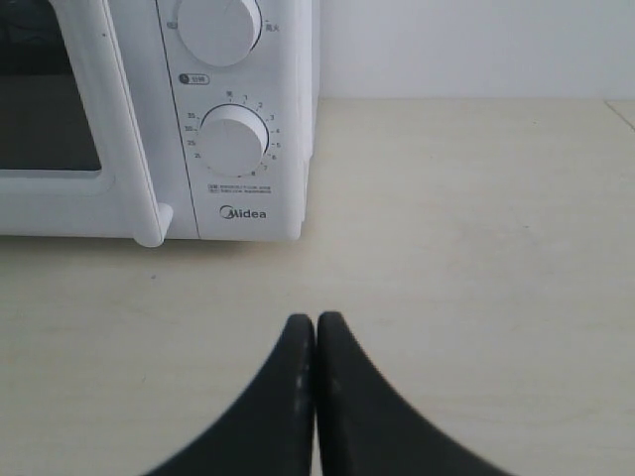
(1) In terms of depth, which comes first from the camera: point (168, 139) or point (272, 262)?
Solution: point (168, 139)
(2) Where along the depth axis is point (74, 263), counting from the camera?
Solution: 40 cm
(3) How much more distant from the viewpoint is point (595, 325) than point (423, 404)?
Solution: 5 cm
